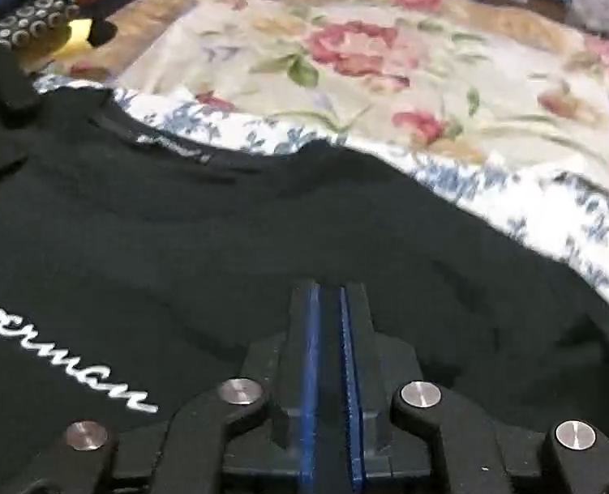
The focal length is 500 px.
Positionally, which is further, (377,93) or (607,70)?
(607,70)

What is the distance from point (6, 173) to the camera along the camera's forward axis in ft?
0.99

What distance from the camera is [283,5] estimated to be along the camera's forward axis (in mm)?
1151

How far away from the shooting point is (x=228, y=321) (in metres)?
0.23

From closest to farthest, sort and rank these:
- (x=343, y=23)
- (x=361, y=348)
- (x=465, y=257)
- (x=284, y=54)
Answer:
(x=361, y=348) → (x=465, y=257) → (x=284, y=54) → (x=343, y=23)

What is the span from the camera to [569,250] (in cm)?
26.5

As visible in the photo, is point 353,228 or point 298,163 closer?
point 353,228

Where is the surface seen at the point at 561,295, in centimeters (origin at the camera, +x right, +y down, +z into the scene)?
(12.9, 2.9, 22.9)

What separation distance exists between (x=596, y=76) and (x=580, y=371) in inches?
40.81

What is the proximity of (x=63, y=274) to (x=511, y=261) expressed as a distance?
238 millimetres

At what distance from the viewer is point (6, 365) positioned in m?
0.21

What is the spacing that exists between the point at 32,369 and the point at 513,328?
227 mm

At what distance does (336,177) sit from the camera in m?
0.29

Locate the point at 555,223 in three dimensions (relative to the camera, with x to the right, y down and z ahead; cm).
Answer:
(15.2, -1.0, 27.8)

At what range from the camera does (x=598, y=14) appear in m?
1.50

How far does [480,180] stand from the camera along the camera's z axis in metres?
0.30

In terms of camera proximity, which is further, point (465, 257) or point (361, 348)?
point (465, 257)

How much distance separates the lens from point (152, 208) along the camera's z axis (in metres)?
0.28

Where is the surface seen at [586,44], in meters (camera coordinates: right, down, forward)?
(0.717, -0.490, 1.043)

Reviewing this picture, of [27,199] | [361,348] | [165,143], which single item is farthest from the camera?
[165,143]

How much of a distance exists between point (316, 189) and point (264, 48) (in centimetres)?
79.3

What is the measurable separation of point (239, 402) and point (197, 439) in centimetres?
1.1

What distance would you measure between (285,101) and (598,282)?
67.5 centimetres
